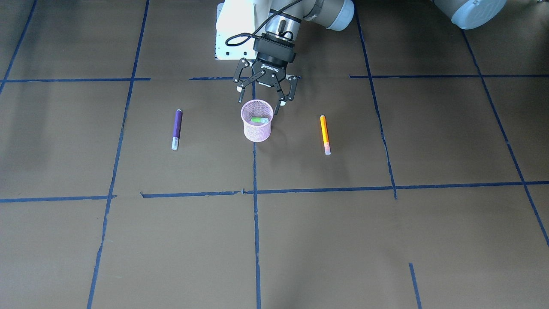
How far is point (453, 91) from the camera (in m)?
1.015
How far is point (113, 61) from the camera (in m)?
1.001
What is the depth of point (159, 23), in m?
1.074
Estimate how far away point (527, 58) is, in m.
1.094
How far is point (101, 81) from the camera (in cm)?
96.8
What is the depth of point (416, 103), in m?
0.983
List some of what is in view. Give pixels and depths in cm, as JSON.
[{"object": "orange highlighter pen", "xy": [326, 137], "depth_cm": 91.1}, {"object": "purple highlighter pen", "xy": [178, 115], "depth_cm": 91.8}]
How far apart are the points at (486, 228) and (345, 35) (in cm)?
77.5
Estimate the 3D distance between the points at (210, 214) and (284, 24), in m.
0.511
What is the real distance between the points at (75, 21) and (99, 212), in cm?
73.1
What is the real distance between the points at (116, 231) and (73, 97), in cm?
46.7
